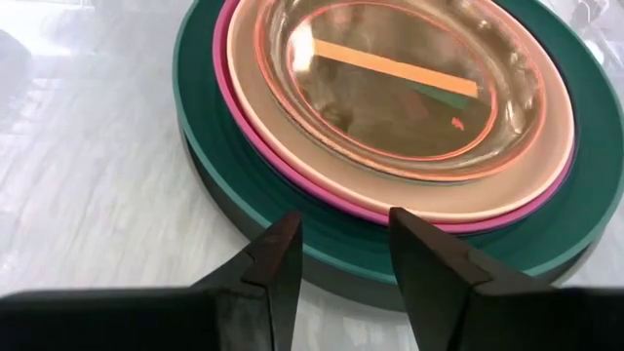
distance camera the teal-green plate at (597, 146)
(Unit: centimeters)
17.3 centimeters
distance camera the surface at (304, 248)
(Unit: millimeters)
132 millimeters
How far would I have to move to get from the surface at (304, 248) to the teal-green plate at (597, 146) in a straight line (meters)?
0.173 meters
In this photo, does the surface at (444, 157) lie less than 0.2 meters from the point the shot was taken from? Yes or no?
Yes
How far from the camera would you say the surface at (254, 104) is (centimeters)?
14.5 centimeters
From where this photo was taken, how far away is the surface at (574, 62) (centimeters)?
19.6 centimeters
